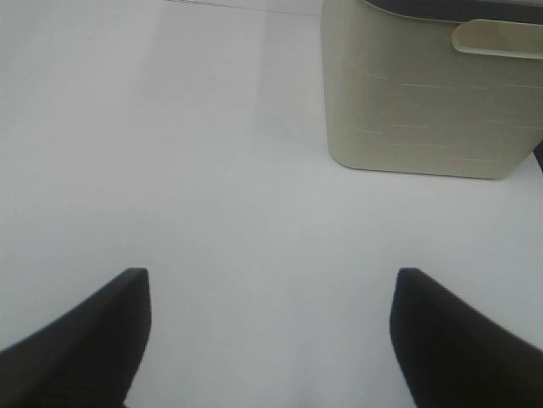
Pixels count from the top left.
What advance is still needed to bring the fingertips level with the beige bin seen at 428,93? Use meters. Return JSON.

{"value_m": 0.233}

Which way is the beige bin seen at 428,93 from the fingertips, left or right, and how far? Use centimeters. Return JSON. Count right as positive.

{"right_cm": 12.7}

